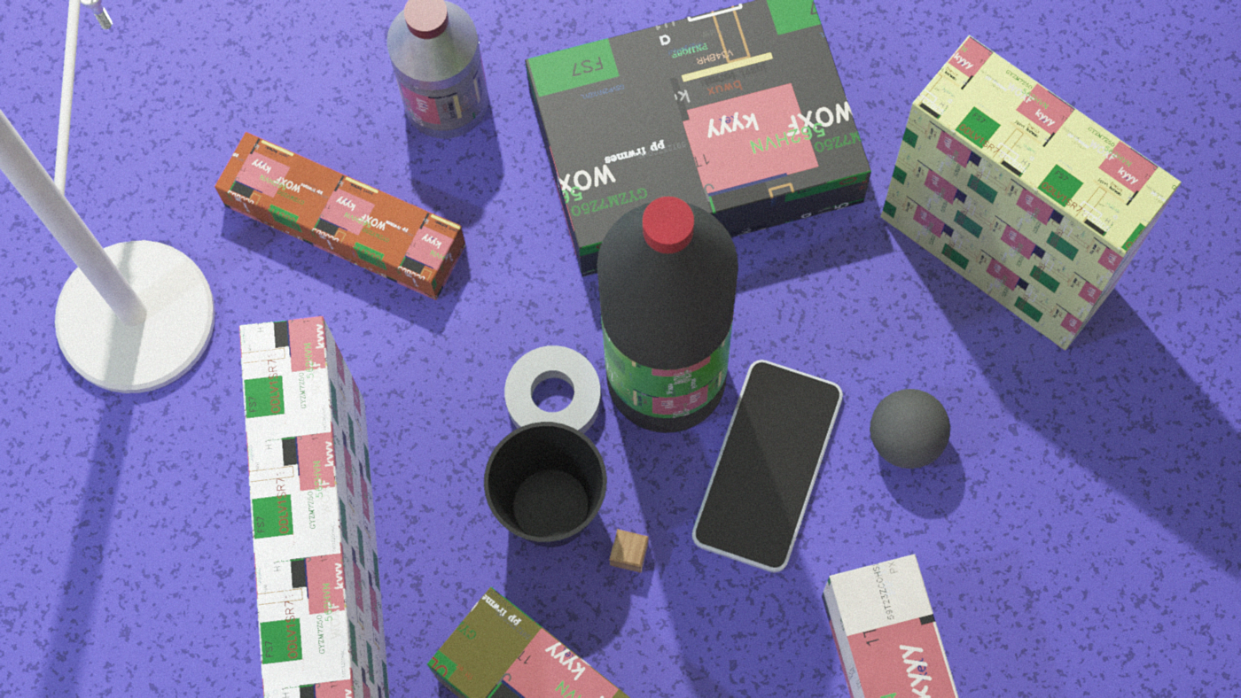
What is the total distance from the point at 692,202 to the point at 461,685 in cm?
38.1

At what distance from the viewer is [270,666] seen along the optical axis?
1239 millimetres

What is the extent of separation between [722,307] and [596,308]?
0.260 m

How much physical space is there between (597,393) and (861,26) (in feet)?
1.188

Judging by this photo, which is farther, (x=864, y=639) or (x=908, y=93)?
(x=908, y=93)

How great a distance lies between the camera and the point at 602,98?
4.905 ft

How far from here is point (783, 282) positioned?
1.515 m

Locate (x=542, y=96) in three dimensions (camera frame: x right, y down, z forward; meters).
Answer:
(-0.057, -0.184, 1.496)

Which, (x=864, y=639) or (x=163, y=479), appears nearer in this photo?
(x=864, y=639)

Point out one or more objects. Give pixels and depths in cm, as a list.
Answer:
- bottle (667,313): 124.8 cm
- cup (545,483): 146.7 cm

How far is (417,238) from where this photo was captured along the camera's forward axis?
58.57 inches

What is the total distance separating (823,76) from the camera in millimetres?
1497

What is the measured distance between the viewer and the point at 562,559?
57.25 inches

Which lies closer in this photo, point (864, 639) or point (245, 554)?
point (864, 639)

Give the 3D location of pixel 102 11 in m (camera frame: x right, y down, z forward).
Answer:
(-0.350, -0.228, 1.380)

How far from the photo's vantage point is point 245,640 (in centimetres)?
144.1

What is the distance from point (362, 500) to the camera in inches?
55.35

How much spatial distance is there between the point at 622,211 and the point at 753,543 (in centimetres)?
25.5
